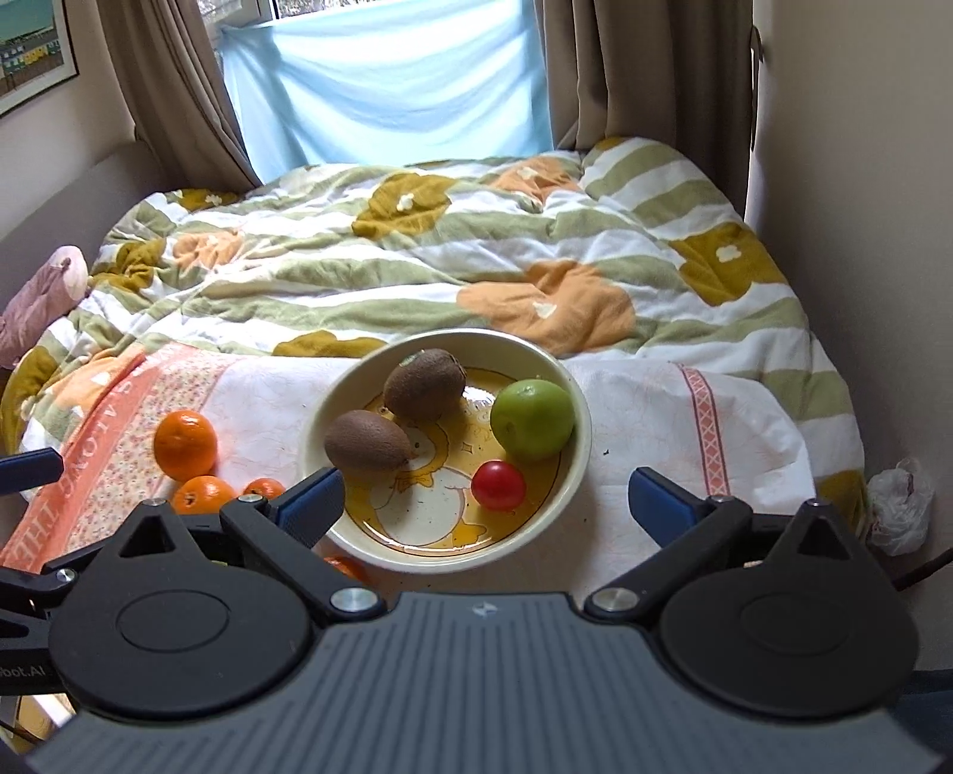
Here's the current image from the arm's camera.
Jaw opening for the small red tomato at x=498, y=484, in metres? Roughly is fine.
About 0.03m
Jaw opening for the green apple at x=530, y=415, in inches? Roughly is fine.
About 2in
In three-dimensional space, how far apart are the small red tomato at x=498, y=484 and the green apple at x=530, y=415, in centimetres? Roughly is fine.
About 5cm
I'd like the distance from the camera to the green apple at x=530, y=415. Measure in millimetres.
About 272mm
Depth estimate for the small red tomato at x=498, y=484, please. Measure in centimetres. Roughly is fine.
About 26cm
